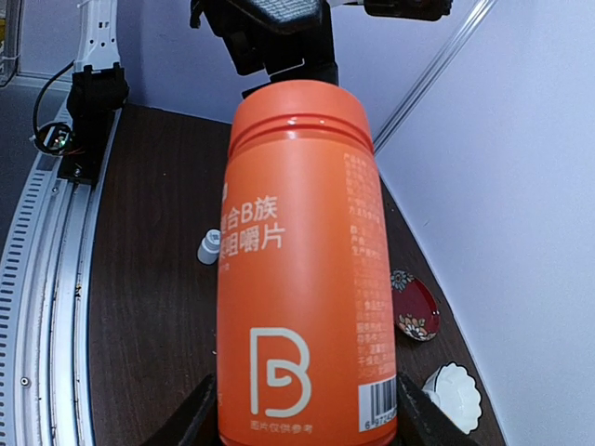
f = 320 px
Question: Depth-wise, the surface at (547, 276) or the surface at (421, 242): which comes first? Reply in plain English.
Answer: I'd say the surface at (547, 276).

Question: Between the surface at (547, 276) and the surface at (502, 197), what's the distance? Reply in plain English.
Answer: Approximately 20.5 centimetres.

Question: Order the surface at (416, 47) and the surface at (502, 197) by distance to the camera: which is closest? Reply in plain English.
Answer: The nearer one is the surface at (502, 197).

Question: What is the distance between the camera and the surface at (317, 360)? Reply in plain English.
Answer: 6.5 centimetres.

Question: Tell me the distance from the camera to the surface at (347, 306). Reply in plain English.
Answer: Somewhere near 7.1 centimetres.

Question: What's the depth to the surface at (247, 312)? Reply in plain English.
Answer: About 7.1 centimetres from the camera.

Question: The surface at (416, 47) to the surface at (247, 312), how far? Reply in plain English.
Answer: 87.2 centimetres

